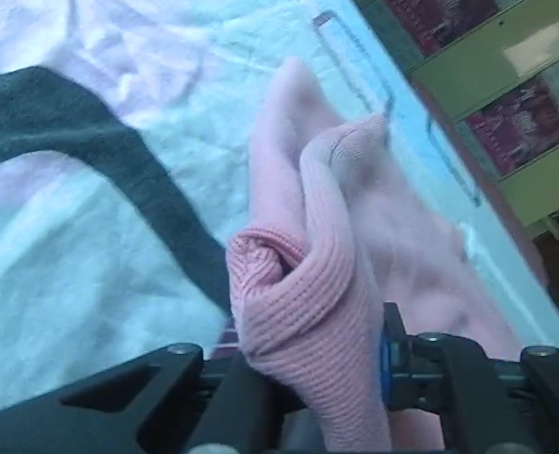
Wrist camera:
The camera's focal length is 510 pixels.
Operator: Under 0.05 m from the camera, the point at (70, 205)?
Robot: no
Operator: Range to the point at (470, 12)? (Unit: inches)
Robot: That's 81 in.
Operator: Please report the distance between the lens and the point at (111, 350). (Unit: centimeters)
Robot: 10 cm or so.
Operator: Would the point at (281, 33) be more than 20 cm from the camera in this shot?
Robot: yes
